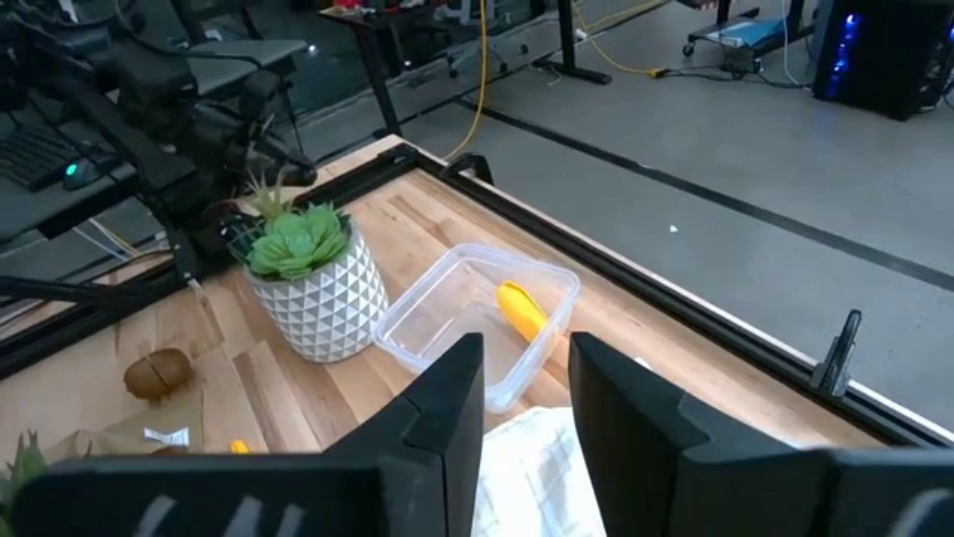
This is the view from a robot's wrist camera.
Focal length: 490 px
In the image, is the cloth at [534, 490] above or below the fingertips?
Below
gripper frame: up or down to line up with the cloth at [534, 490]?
Down
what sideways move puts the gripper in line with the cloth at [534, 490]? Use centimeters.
Right 2.7 cm
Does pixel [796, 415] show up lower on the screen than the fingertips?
Yes
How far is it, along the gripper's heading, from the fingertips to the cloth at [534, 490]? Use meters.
0.199 m
